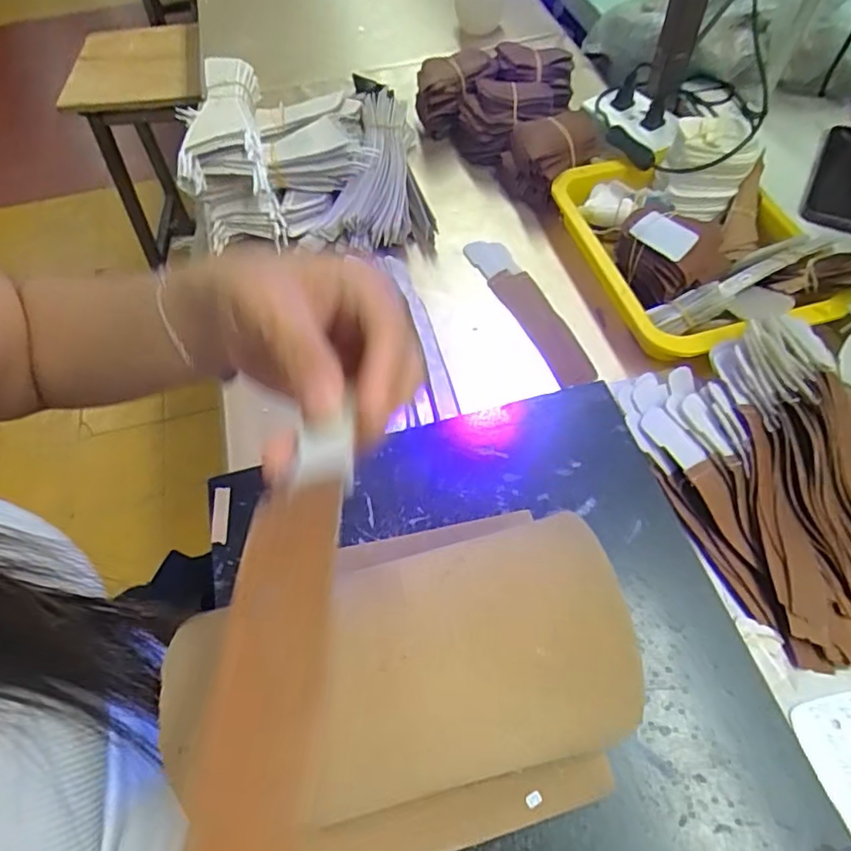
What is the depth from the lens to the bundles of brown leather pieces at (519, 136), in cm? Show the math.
Opposite edges: (422, 125), (599, 125)
Actual size across the view ≈ 20.5 cm
Size in the image = 599 − 422 = 177 px
Focal length ≈ 570 px
Distance = focal length × actual size / size in the image = 570 × 20.5 / 177 = 66.0 cm
